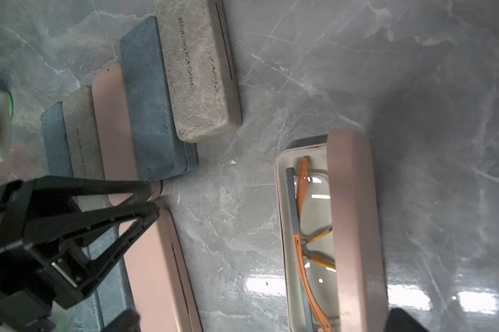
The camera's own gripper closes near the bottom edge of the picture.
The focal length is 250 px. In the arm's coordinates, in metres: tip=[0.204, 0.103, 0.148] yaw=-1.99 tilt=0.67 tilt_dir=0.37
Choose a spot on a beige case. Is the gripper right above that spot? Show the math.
Beige case: pixel (351, 292)
Where the gripper would land: (334, 243)
Error right in the picture ≈ 0.026 m
Error up in the picture ≈ -0.006 m
Picture right, in the arm's axes = (cos(yaw), sin(yaw)) = (cos(-1.99), sin(-1.99)) = (-0.407, -0.913)
Picture up, in the arm's axes = (-sin(yaw), cos(yaw)) = (0.913, -0.407)
Move = error right × picture right + error up × picture up = 0.026 × (-0.407, -0.913) + (-0.006) × (0.913, -0.407) = (-0.016, -0.021) m
New position = tip + move = (0.204, 0.103) + (-0.016, -0.021) = (0.188, 0.082) m
Length of the move = √((-0.016)² + (-0.021)²) = 0.026 m
Lined up (within 0.02 m)? 0.026 ≥ 0.02, so no
